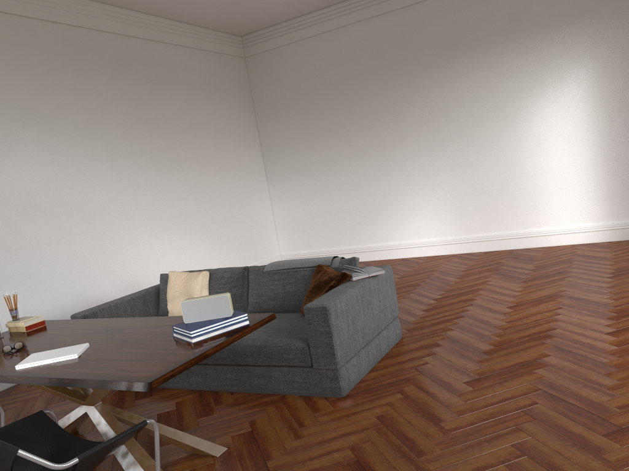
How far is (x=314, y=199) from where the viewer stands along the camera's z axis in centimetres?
911

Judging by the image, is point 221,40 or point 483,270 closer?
point 483,270

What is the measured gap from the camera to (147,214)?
6.99 m

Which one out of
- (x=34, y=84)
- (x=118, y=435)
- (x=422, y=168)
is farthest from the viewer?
(x=422, y=168)

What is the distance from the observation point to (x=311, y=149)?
8.96 meters

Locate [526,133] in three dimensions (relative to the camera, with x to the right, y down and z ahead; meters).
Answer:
(2.88, -1.55, 7.38)

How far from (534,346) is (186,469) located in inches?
101

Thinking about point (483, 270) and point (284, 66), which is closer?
point (483, 270)

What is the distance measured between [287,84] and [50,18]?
3.83 metres

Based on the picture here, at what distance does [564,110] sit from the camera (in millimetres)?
7117

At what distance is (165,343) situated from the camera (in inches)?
114

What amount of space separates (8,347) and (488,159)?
641 cm

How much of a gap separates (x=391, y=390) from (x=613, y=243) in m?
4.82

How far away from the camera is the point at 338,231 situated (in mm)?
9010

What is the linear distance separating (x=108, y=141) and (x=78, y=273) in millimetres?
1658

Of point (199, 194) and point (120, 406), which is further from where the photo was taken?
point (199, 194)

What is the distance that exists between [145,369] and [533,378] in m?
2.38

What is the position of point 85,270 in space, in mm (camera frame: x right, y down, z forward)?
(-2575, 263, 6112)

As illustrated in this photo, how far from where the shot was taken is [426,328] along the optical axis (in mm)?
4838

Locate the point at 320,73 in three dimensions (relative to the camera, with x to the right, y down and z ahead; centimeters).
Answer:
(9, -276, 862)

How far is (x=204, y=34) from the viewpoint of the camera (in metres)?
8.28

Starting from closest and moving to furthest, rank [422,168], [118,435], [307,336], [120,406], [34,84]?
[118,435]
[307,336]
[120,406]
[34,84]
[422,168]

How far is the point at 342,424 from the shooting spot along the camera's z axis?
10.8 ft
